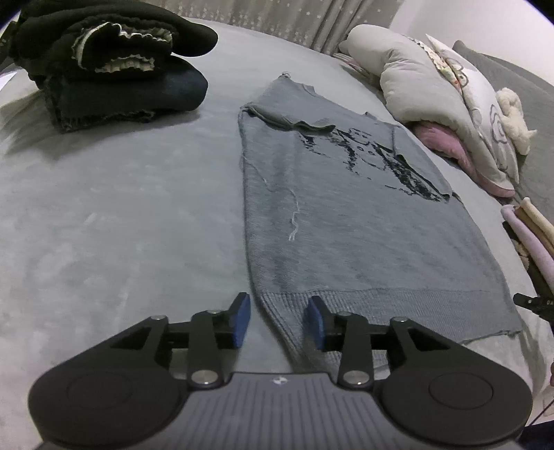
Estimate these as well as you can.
how far is the spot at pixel (183, 27) from the spot at pixel (398, 335) in real life
I need it in mm. Number only. 317
Estimate the depth separation of the spot at pixel (183, 27) relative to the spot at pixel (189, 284). I need it in mm. Number only. 35
Compute the depth of the spot at pixel (261, 309) in camera coordinates. I need it in mm. Number only. 155
Looking at this photo, is the spot at pixel (294, 110) farther from the camera than the spot at pixel (315, 283)? Write 1 for yes and 0 for no. 1
How far is the spot at pixel (398, 335) from me, looking through this camera (mm)? Number only. 81
